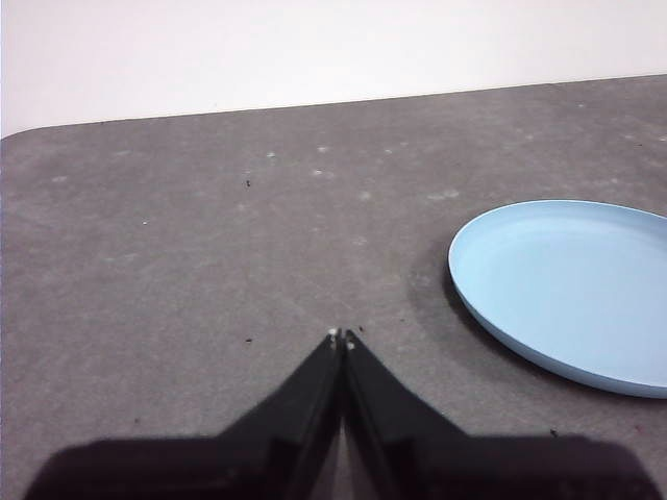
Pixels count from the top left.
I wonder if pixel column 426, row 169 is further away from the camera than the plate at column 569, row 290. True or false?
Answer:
true
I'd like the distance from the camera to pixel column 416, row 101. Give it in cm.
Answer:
It's 74.8 cm away.
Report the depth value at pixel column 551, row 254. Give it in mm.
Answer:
I'd say 365 mm.
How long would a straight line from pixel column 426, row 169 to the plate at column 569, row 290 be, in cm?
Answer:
They're about 23.9 cm apart.
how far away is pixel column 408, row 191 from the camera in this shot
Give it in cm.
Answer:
Depth: 48.3 cm.
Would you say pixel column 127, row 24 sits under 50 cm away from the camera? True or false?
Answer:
false
